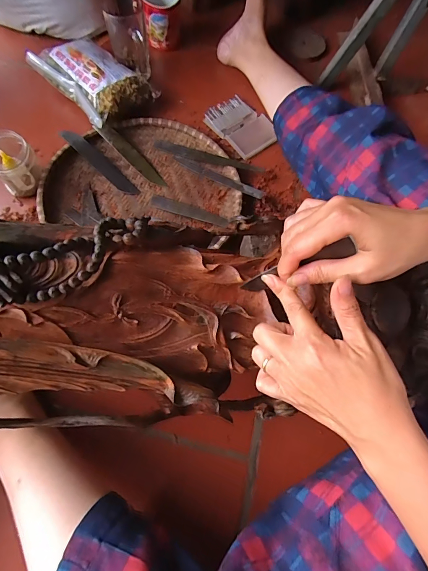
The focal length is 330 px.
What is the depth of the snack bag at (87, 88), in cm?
66.0
